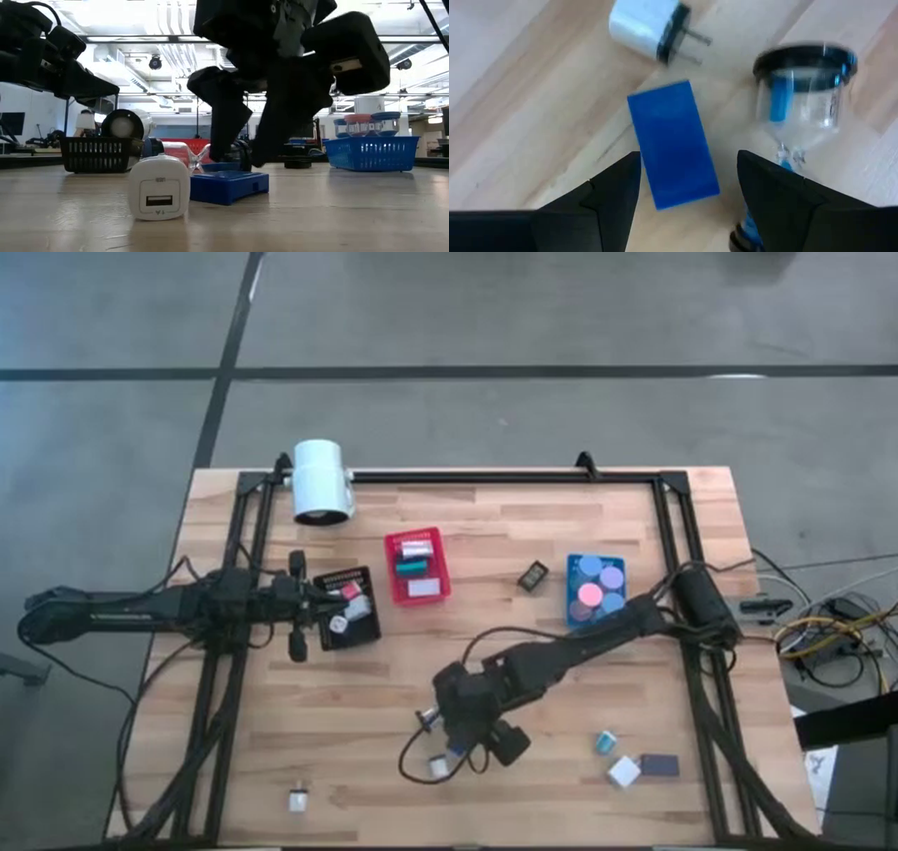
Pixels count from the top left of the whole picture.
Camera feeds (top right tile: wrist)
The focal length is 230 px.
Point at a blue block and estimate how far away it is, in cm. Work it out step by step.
Location: (673, 145)
Edge pixels: (656, 88), (689, 201)
Size in pixels = √((689 − 656)² + (201 − 88)²) = 118 px
True size ≈ 6.2 cm
Distance = focal length × true size ÷ size in pixels = 230 × 6.2 ÷ 118 = 12.1 cm
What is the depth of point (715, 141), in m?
0.14
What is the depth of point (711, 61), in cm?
14.0
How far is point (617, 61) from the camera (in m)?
0.14
